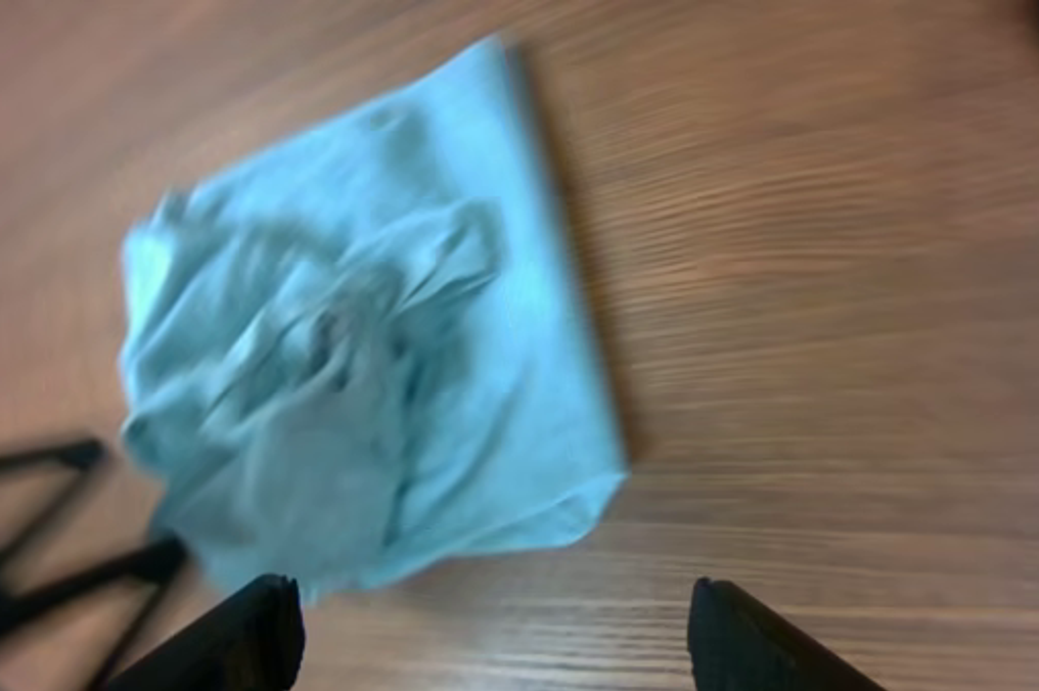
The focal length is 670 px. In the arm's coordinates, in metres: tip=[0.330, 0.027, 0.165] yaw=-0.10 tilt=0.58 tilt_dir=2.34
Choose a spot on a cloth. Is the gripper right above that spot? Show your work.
Cloth: pixel (371, 430)
Where the gripper would land: (704, 433)
Gap right in the image ≈ -0.134 m
Gap up in the image ≈ -0.005 m
Image right, in the arm's axes = (cos(yaw), sin(yaw)) = (cos(-0.10), sin(-0.10)) = (0.995, -0.100)
Image up, in the arm's axes = (-sin(yaw), cos(yaw)) = (0.100, 0.995)
Move = gap right × image right + gap up × image up = -0.134 × (0.995, -0.100) + (-0.005) × (0.100, 0.995) = (-0.134, 0.008) m
Goal = tip + move = (0.330, 0.027) + (-0.134, 0.008) = (0.196, 0.035) m
Length of the move = √((-0.134)² + 0.008²) = 0.134 m
Lined up (within 0.02 m)? 0.134 ≥ 0.02, so no
